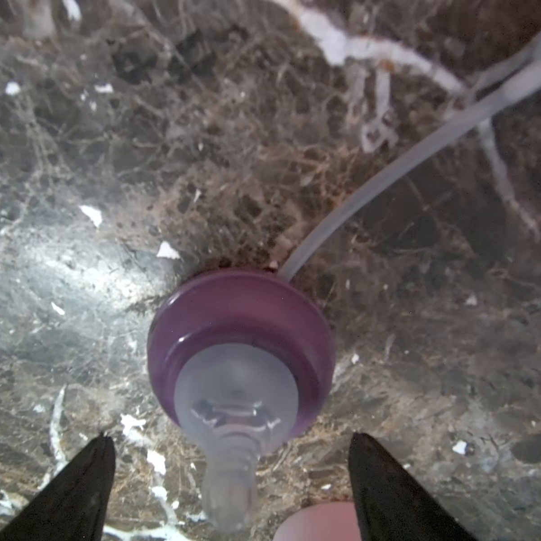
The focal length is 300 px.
Q1. What up/down adjustment of the end effector, in its own frame, centers it on the purple nipple collar near column 240, row 347? A rough figure will do.
A1. 3 cm up

Q2. What forward advance puts the fingertips level with the purple nipple collar near column 240, row 347? A rough figure will do.
A2. 1 cm

